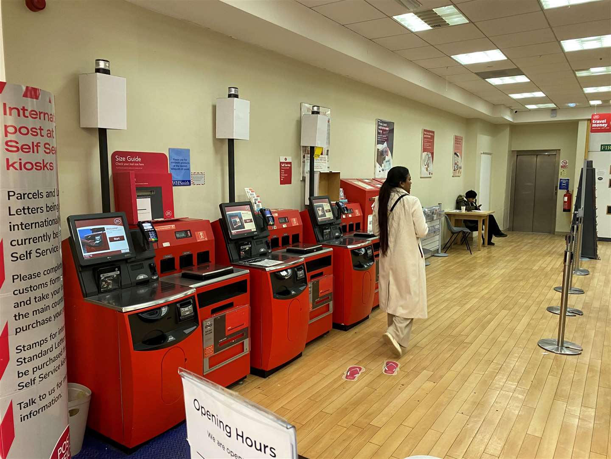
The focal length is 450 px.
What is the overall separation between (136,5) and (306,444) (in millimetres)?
3320

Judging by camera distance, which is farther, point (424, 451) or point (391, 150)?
point (391, 150)

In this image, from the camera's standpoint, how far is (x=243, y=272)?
10.8 ft

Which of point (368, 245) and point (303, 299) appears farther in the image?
point (368, 245)

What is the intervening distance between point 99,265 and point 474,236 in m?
10.2

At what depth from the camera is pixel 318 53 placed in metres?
4.82

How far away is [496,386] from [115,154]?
3.34 meters

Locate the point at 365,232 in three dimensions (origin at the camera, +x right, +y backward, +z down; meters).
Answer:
(0.75, -5.67, 0.04)

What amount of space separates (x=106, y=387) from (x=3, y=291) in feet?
3.40

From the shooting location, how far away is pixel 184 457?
254 centimetres

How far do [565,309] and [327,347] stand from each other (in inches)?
83.7

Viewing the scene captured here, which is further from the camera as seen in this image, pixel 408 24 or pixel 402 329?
pixel 408 24

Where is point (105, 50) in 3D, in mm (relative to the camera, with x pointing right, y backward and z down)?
(-1433, -3250, -1280)

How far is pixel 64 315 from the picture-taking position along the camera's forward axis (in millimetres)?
2559

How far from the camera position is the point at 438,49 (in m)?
5.69

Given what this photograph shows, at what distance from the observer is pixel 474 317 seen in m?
5.09

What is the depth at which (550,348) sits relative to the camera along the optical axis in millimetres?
4176

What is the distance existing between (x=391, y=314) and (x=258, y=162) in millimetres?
2026

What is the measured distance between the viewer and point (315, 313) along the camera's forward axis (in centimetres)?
421

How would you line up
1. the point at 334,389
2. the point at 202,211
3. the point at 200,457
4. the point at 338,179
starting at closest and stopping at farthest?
the point at 200,457
the point at 334,389
the point at 202,211
the point at 338,179

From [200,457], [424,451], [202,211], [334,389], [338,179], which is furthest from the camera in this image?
[338,179]

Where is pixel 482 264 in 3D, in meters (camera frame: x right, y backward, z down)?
(3.14, -8.04, 0.63)

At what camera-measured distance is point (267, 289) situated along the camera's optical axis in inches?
135
